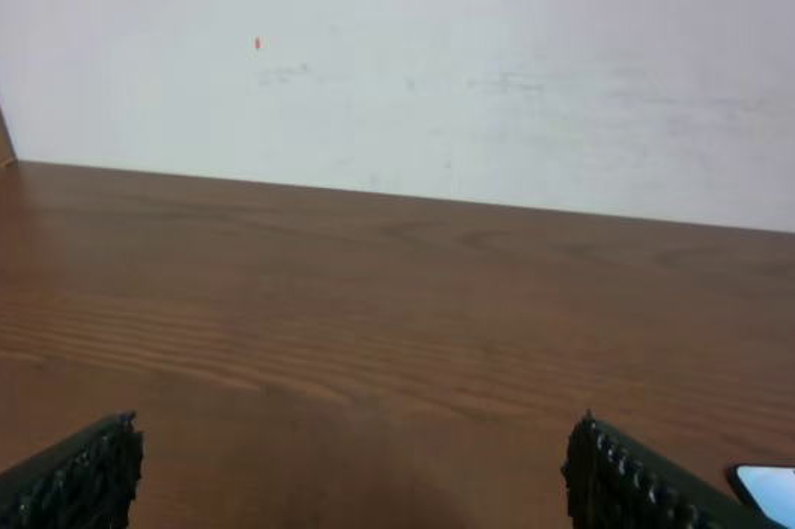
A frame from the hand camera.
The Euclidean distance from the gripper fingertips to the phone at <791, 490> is 12.2 inches.
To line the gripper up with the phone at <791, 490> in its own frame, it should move 9.5 inches right and 6.1 inches down.
